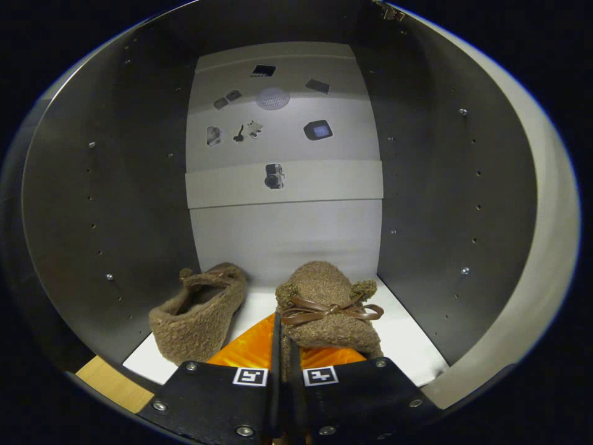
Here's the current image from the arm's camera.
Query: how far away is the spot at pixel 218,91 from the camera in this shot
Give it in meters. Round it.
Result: I'd say 0.29 meters.
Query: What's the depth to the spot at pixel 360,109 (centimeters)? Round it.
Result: The spot at pixel 360,109 sits about 30 centimeters away.
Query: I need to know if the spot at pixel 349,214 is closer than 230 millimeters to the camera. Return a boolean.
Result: false
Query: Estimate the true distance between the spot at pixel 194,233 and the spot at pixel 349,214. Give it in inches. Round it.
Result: About 11 inches apart.
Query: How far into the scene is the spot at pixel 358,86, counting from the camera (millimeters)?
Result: It's 287 millimeters away.
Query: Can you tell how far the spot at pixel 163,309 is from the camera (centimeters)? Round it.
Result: Looks like 15 centimeters.
